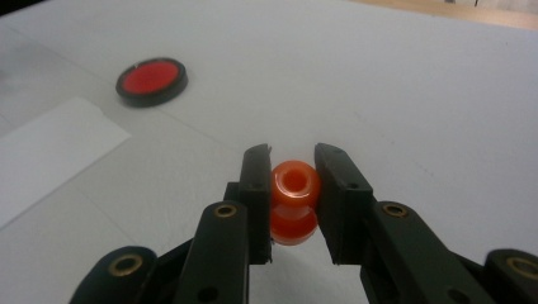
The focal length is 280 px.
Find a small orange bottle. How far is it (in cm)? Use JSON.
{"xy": [296, 184], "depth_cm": 9.5}
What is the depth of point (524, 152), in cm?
19.0
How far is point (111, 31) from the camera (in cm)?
38.7
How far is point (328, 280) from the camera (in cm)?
14.7
